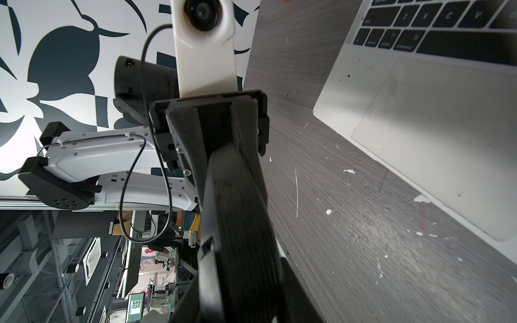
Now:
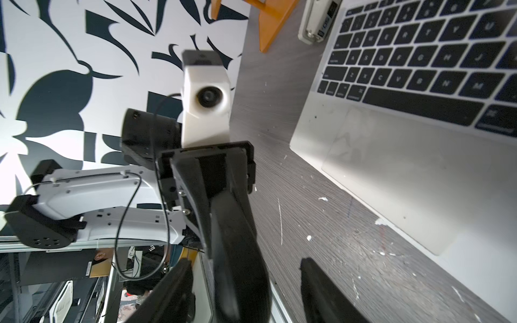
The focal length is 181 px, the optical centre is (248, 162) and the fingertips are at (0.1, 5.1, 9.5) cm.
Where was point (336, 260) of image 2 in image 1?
[360, 237]
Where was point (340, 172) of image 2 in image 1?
[375, 139]
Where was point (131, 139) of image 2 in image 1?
[126, 91]
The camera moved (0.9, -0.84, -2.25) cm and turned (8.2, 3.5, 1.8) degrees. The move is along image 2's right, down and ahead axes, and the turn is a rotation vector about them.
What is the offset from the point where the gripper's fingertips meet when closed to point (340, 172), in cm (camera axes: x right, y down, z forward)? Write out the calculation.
Same point in image 1: (375, 139)
Lens distortion: small
Without the rotation = (375, 139) rotated by (-8.2, -3.5, -1.8) degrees = (358, 162)
Shift in x = 358 − 340 = 18 px
Pixels from centre = 358 − 248 = 110 px
Depth = (focal length × move right − pixels from centre × move ahead) ÷ shift = (181 × 0.9 − 110 × (-2.25)) ÷ 18 = (162.9 − (-247.5)) ÷ 18 = 410.4 ÷ 18 = 22.8 cm
Right of the camera ≈ 11.6 cm
Down from the camera ≈ 1.1 cm
Offset = (right, down, depth) − fingertips = (11.6, 1.1, 22.8) − (0.1, 5.1, 9.5) = (11.5, -4.0, 13.3) cm
Between the fingers? no
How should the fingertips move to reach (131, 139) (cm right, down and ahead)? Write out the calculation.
Same point in image 1: (126, 91)
Lens distortion: small, but non-square pixels can throw off triangulation
Estimated depth ≈ 21.4 cm
Right of the camera = (x − centre x) × depth ÷ focal length = (131 − 248) × 21.4 ÷ 181 = -13.8 cm
Down from the camera = (y − centre y) × depth ÷ focal length = (139 − 162) × 21.4 ÷ 181 = -2.7 cm
Offset = (right, down, depth) − fingertips = (-13.8, -2.7, 21.4) − (0.1, 5.1, 9.5) = (-13.9, -7.8, 11.9) cm
Between the fingers? no
